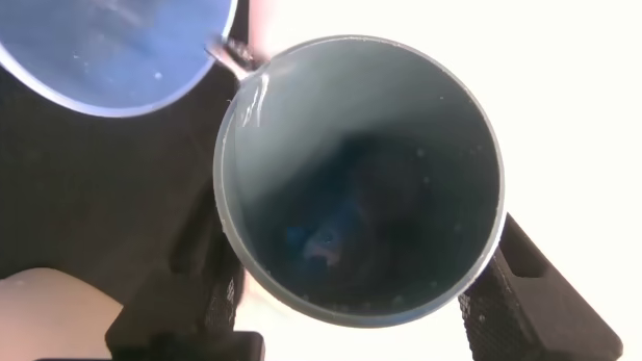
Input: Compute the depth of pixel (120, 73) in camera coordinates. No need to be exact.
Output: 128 mm.
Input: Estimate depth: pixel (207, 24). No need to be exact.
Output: 129 mm.
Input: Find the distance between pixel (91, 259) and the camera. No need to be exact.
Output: 254 mm.
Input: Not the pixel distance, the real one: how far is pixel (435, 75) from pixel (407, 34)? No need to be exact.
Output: 244 mm.
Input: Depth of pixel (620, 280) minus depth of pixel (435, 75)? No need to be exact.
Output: 254 mm.
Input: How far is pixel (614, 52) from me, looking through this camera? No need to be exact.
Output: 304 mm.
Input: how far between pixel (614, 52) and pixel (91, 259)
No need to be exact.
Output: 476 mm.
